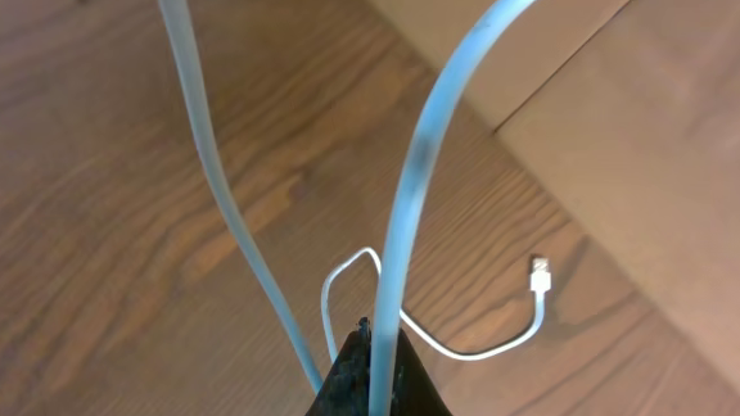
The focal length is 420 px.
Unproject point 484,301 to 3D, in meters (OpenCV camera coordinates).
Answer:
(0.093, 0.075, 0.335)

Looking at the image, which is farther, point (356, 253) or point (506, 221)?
point (506, 221)

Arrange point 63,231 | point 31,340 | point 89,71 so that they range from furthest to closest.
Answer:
point 89,71 > point 63,231 > point 31,340

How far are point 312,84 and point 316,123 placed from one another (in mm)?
37

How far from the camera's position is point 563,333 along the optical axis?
339 mm

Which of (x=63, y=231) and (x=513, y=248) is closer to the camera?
(x=63, y=231)

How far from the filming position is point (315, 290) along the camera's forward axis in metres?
0.316

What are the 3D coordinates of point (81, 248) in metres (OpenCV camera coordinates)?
(-0.208, 0.029, 0.296)

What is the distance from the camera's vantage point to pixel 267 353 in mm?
298

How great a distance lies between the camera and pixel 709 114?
23.0 cm

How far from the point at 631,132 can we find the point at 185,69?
0.338m

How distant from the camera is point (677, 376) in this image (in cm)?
34.5

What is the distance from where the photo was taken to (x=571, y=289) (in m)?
0.349

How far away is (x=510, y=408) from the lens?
1.038 ft

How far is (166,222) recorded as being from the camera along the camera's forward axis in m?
0.310

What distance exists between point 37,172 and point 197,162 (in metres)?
0.113

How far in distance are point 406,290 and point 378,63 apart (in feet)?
0.664

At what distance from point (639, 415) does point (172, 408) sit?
357 mm

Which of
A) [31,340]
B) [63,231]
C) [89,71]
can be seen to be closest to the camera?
[31,340]

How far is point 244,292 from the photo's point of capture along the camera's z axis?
0.307 m

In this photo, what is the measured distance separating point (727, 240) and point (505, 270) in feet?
0.477

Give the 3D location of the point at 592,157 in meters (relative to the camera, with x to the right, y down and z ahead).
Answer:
(0.167, -0.038, 0.312)

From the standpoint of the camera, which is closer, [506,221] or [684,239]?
[684,239]
